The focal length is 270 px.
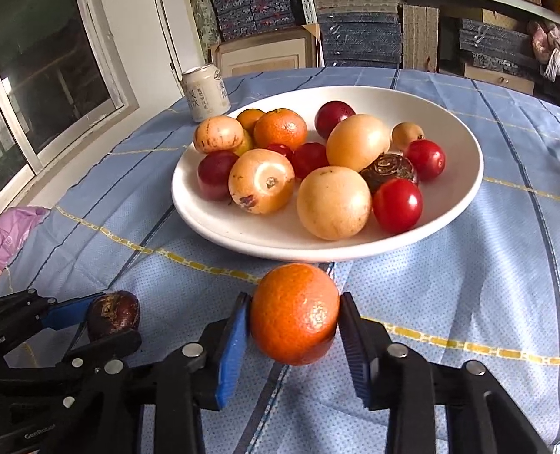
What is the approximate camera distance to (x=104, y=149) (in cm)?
101.5

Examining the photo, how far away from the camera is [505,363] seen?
0.09 m

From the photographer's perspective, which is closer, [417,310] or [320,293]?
[320,293]

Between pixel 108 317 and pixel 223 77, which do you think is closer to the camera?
pixel 108 317

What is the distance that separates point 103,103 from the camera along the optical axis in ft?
3.40

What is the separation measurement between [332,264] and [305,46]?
1259 millimetres

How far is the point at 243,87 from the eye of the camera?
0.51 metres

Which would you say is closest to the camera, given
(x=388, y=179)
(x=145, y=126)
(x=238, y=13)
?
(x=388, y=179)

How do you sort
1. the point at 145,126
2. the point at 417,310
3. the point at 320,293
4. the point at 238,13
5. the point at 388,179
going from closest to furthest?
the point at 320,293 < the point at 417,310 < the point at 388,179 < the point at 145,126 < the point at 238,13

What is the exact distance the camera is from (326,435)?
9.3 centimetres

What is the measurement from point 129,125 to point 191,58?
55.4 centimetres

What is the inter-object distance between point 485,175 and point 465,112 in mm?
161

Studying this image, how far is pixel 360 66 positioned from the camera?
1094 mm

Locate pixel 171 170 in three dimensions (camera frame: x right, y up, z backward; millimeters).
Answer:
(-133, 69, -304)

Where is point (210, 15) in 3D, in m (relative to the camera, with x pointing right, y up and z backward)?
(-0.443, 1.296, -1.211)

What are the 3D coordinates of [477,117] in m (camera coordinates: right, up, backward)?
(0.263, 0.151, -0.265)

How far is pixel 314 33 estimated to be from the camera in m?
1.00

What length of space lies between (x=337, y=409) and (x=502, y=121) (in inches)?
15.55

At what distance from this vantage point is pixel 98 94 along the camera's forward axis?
100.5 centimetres

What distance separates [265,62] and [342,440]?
145.2 cm

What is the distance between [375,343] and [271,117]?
0.20 metres

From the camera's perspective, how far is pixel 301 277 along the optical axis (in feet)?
0.36
